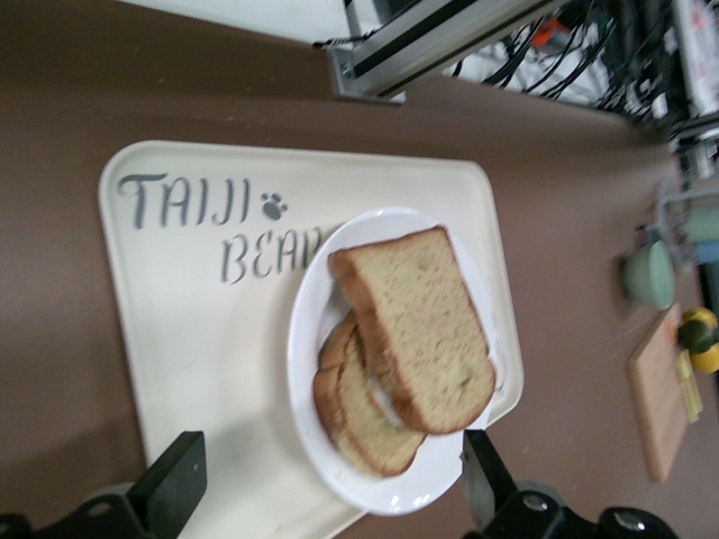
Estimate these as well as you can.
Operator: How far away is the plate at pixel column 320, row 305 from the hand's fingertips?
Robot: 13.7 centimetres
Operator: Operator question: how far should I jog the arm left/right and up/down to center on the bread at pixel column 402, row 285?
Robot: right: 3.7 centimetres / up: 4.2 centimetres
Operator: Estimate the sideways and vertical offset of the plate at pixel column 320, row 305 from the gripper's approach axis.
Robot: left: 1.8 centimetres / up: 3.0 centimetres
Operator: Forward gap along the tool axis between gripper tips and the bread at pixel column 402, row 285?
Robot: 13.9 centimetres
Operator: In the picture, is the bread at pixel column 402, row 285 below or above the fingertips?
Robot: above
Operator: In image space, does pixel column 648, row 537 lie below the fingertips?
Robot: yes
